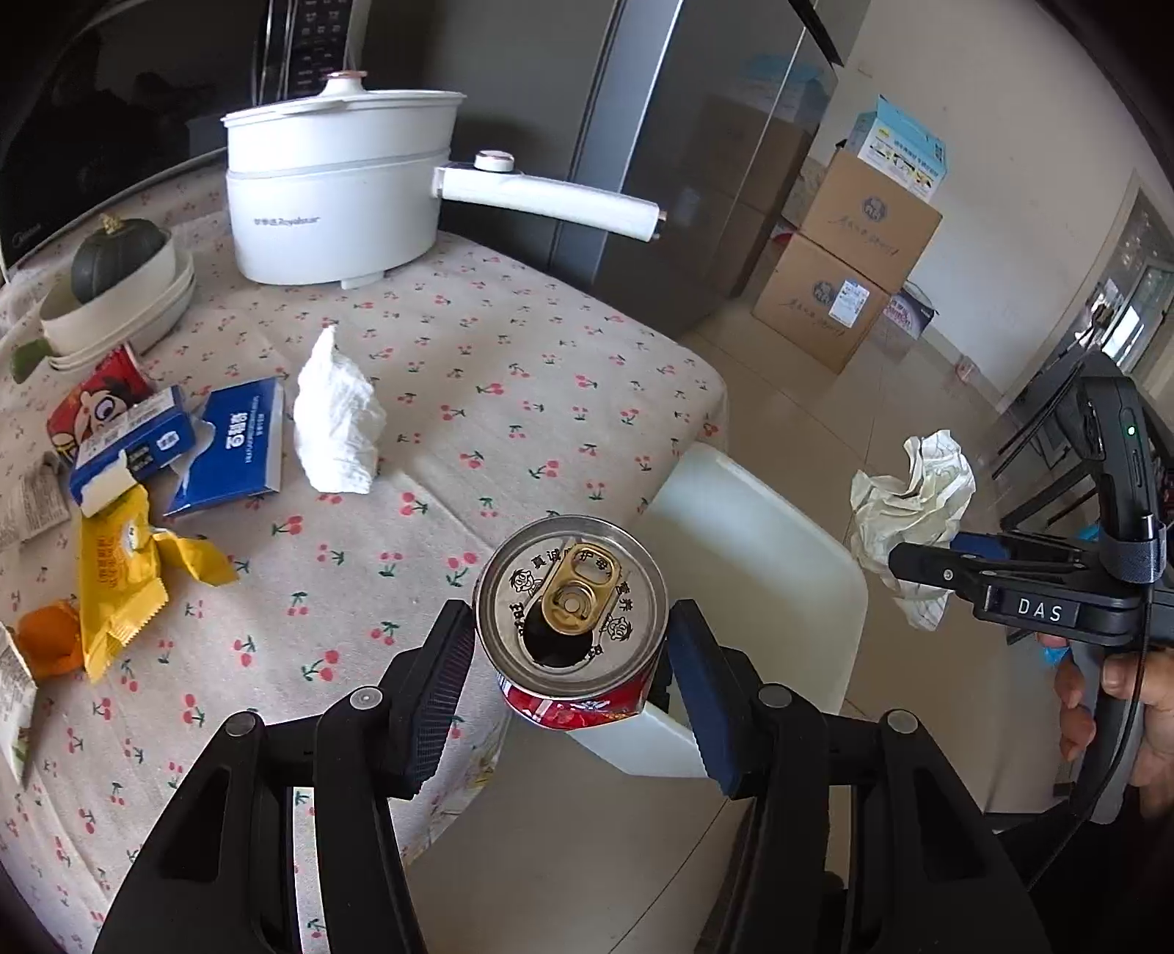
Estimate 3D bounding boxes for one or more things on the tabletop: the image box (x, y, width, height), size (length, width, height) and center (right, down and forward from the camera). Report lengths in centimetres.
1. crumpled white tissue: [293, 326, 93, 168]; [5.6, 4.2, 6.1]; [-12.2, -2.2, 19.1] cm

